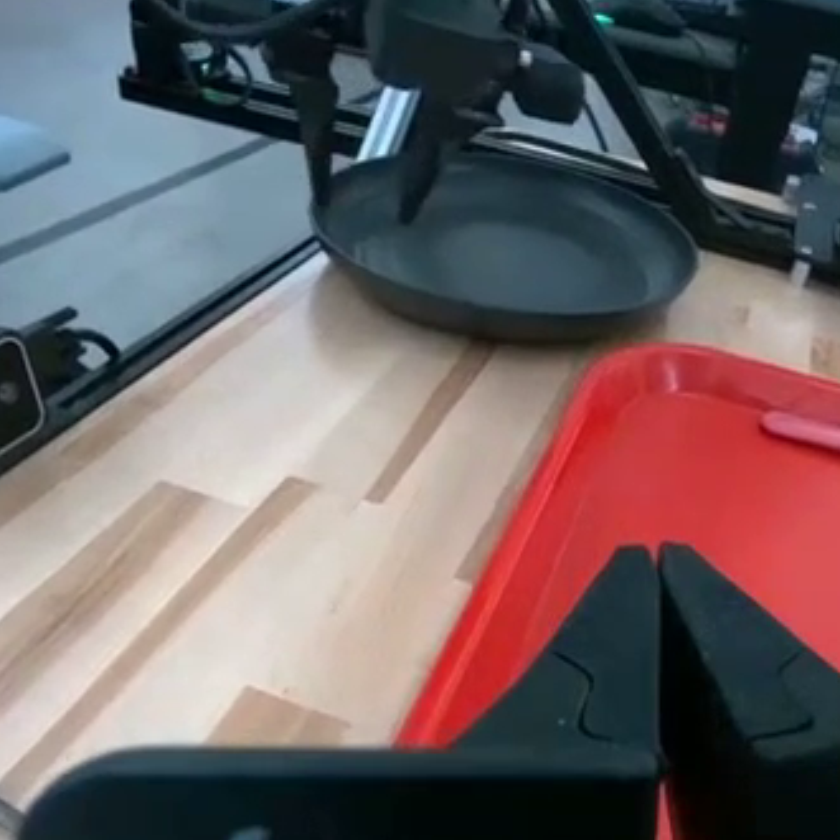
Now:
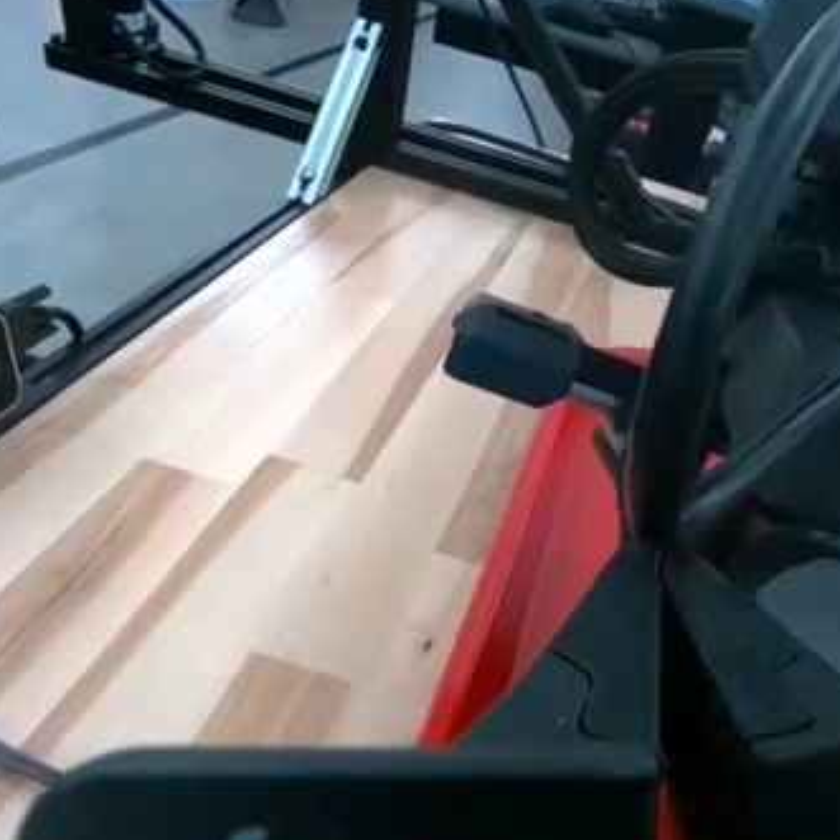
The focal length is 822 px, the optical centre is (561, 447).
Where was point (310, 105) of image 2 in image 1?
[367, 121]
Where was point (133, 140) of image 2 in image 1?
[236, 168]
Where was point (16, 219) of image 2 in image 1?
[128, 248]
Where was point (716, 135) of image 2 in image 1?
[801, 134]
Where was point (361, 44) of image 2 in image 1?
hidden
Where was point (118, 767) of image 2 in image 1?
on the gripper
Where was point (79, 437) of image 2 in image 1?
[100, 460]
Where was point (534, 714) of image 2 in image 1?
on the gripper
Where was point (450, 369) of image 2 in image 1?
moved
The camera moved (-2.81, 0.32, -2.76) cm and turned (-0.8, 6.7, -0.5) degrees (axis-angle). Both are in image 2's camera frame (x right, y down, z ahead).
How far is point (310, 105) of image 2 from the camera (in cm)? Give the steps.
Same point in image 1: (367, 121)
Lens distortion: small
With the camera's turn undone = (367, 121) rotated by (0.8, -6.7, 0.5) degrees = (264, 94)
Parallax in x = 264 - 310 = -46 px
Pixels from centre = 264 - 561 = -297 px
Depth = (focal length × move right - pixels from centre × move ahead) / parallax = (822 × (-2.81) - (-297) × (-2.76)) / (-46) = (-2309.82 - 819.72) / (-46) = -3129.54 / (-46) = 68.0 cm
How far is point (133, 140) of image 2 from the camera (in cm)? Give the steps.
Same point in image 1: (236, 168)
Lens distortion: small
With the camera's turn undone = (236, 168) rotated by (0.8, -6.7, 0.5) degrees = (120, 136)
Parallax in x = 120 - 133 = -13 px
Pixels from centre = 120 - 561 = -441 px
Depth = (focal length × move right - pixels from centre × move ahead) / parallax = (822 × (-2.81) - (-441) × (-2.76)) / (-13) = (-2309.82 - 1217.16) / (-13) = -3526.98 / (-13) = 271.3 cm
